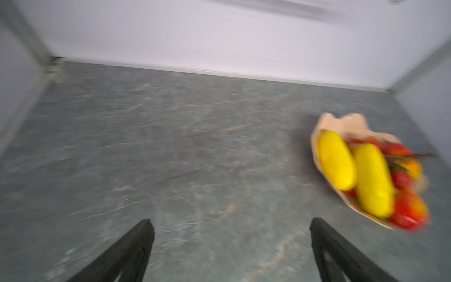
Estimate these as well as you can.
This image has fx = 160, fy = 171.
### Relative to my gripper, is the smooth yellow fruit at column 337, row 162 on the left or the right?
Looks like right.

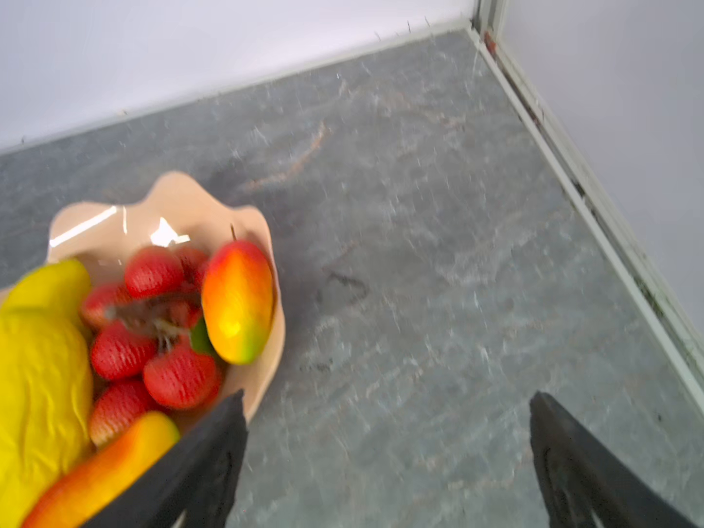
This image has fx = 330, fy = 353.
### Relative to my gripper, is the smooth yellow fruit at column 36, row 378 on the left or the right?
Looks like left.

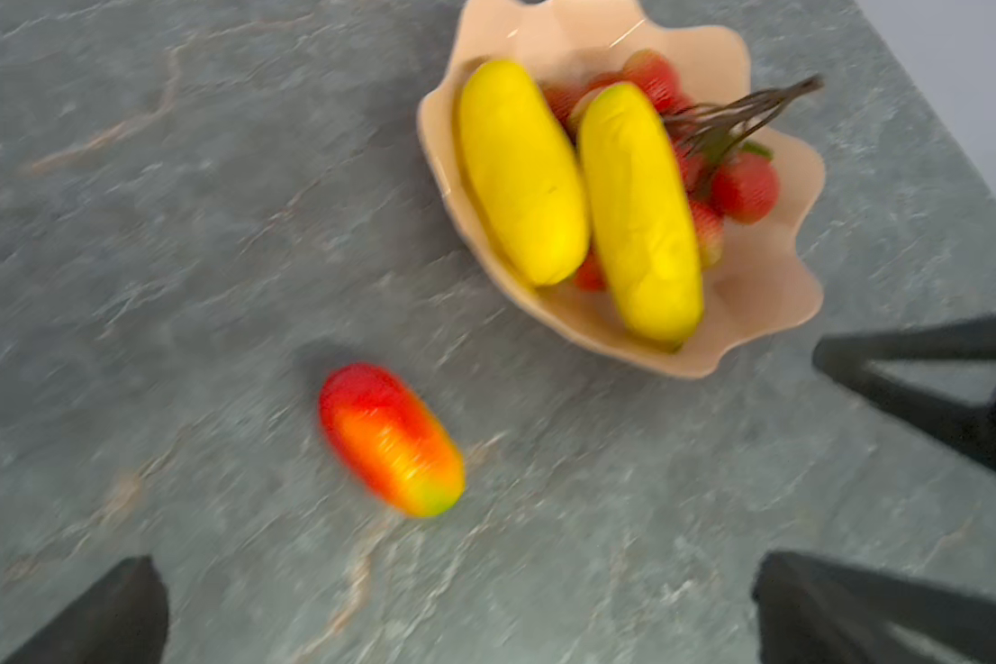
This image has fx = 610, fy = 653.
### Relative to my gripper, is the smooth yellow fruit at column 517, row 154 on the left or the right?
Looks like right.

